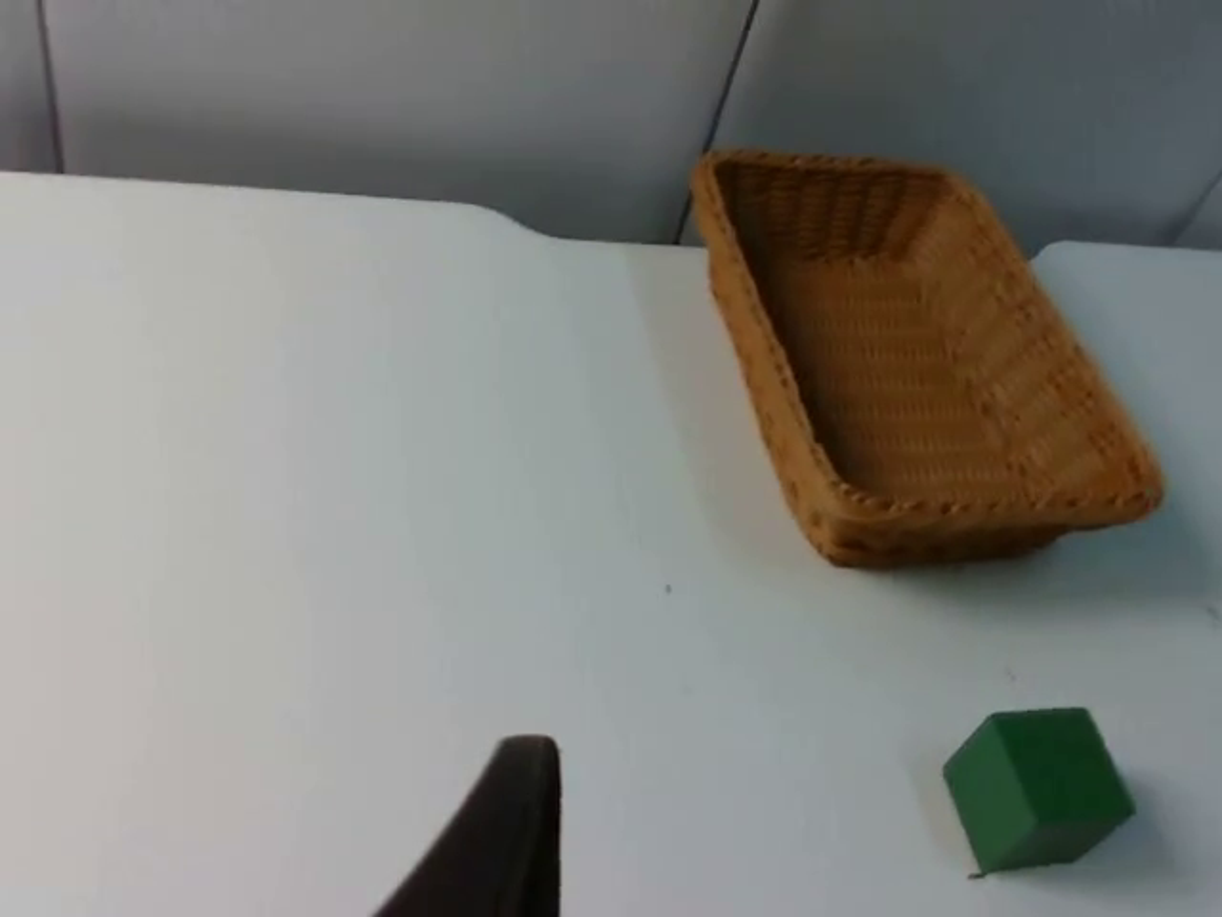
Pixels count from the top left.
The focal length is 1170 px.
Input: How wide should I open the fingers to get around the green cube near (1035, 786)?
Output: roughly 6.8 cm
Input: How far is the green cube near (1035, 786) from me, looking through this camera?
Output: roughly 48.3 cm
